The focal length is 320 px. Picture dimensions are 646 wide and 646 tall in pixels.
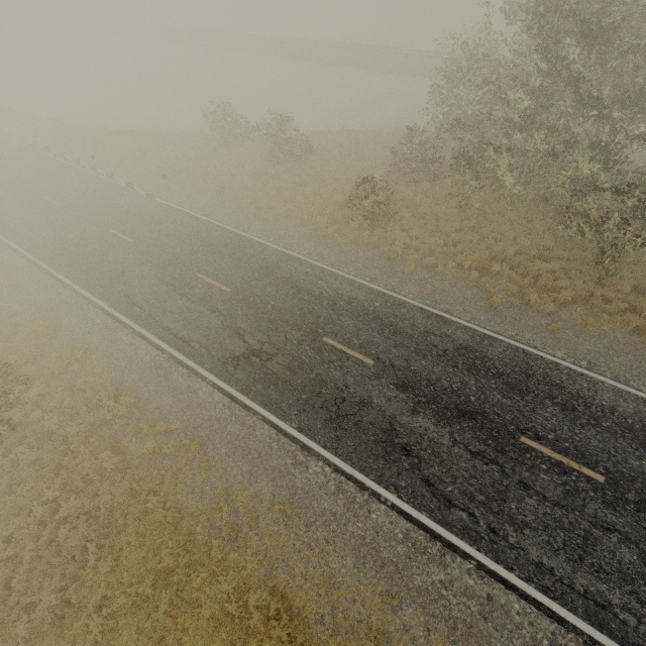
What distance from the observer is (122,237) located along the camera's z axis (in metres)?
18.0

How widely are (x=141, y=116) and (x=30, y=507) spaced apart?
34.4m

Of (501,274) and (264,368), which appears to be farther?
(501,274)

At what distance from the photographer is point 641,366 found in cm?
1155

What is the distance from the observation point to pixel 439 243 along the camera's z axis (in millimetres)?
16000

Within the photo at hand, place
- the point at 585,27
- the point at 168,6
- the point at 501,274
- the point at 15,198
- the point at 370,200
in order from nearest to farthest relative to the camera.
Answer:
the point at 585,27, the point at 501,274, the point at 370,200, the point at 15,198, the point at 168,6

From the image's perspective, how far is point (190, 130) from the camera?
27969 millimetres

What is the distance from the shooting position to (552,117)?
12.3 m

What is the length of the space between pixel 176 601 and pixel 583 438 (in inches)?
489

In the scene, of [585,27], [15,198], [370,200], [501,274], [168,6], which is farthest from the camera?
[168,6]

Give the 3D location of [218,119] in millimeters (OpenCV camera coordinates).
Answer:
(-7353, -14316, 22734)

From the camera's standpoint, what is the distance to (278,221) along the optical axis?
1841cm

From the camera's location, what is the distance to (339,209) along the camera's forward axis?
19.1 metres

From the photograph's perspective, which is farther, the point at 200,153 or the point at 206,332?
the point at 200,153

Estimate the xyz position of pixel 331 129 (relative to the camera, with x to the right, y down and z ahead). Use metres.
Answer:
(0.69, -15.59, 26.05)

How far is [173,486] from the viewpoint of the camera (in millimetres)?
10211

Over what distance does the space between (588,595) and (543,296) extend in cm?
1005

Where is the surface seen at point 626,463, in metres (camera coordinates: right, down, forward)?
(8.87, 4.12, 9.45)

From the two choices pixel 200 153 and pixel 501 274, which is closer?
pixel 501 274

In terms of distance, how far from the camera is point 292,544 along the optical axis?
903 centimetres
